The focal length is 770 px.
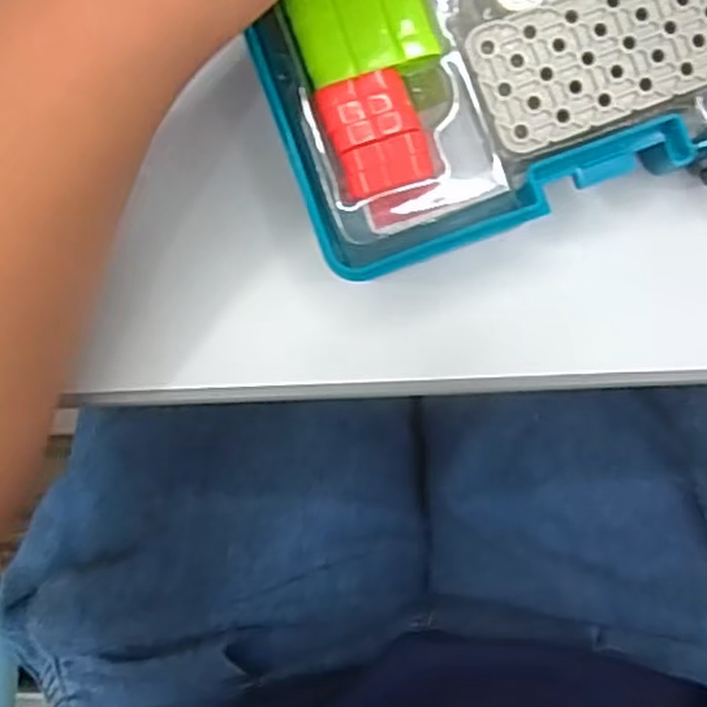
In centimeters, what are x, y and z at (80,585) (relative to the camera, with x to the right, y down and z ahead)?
(-12.8, 11.1, 40.4)

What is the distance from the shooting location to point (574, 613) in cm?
35.5

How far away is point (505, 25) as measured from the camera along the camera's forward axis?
0.208 meters

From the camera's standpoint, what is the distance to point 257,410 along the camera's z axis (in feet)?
1.288

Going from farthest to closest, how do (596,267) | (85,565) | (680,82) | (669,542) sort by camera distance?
(85,565), (669,542), (596,267), (680,82)

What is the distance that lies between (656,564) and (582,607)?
4.6 cm

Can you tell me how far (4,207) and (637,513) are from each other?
307 millimetres

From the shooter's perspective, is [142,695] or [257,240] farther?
[142,695]

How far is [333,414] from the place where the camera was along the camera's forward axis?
402 mm

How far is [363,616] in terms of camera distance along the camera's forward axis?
0.396 metres

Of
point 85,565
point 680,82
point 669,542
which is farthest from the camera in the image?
point 85,565

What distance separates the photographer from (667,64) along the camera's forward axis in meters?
0.204

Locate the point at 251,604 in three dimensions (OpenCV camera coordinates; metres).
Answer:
(-0.045, 0.119, 0.386)

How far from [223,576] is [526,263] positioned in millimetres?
225

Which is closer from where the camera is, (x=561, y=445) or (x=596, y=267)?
(x=596, y=267)

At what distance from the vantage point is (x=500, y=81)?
20.9cm

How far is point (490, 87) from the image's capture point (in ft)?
0.686

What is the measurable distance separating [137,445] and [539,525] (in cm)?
20.5

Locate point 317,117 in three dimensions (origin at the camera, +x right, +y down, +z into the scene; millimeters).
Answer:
(-9, -66, 215)

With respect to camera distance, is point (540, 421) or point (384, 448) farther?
point (384, 448)

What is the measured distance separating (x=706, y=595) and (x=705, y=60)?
10.40 inches

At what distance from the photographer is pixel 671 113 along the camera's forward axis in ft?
0.673

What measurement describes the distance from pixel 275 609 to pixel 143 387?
172mm
